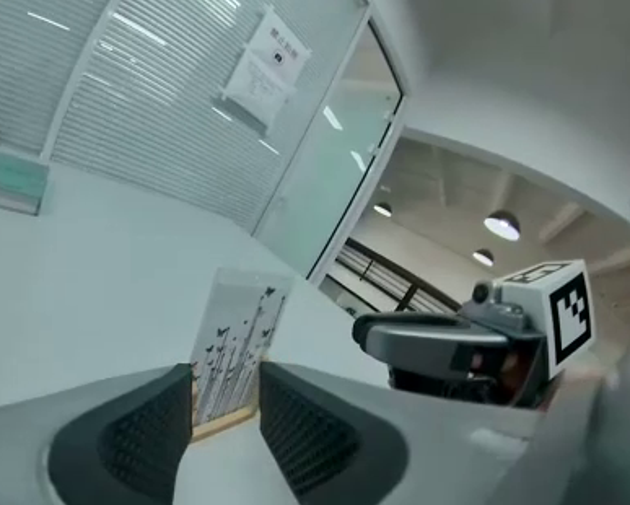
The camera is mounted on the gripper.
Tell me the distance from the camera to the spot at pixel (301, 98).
1.178 m, roughly.
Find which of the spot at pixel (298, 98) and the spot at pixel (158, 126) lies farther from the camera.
Probably the spot at pixel (298, 98).
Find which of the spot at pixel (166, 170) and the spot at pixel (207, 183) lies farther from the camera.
Farther: the spot at pixel (207, 183)
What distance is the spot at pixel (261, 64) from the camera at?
It's 0.908 m away.
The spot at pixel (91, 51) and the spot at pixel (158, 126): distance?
The distance is about 0.358 m.
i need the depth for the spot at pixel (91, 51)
The spot at pixel (91, 51) sits about 0.414 m away.
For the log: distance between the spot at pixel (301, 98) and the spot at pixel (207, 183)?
Somewhere around 0.679 m.
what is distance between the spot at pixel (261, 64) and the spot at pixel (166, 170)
It's about 0.634 m.
